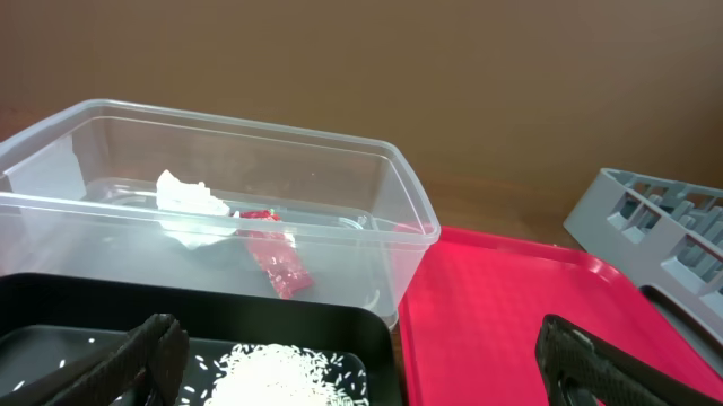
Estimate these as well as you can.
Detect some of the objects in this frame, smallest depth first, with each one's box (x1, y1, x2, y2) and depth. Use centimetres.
- black tray: [0, 274, 402, 405]; 24.9 cm
- red plastic packet: [236, 210, 313, 299]; 25.7 cm
- crumpled white tissue: [156, 170, 236, 249]; 32.6 cm
- clear plastic container: [0, 100, 439, 325]; 33.2 cm
- red tray: [400, 227, 723, 406]; 35.5 cm
- gray plastic basket: [565, 169, 723, 343]; 41.6 cm

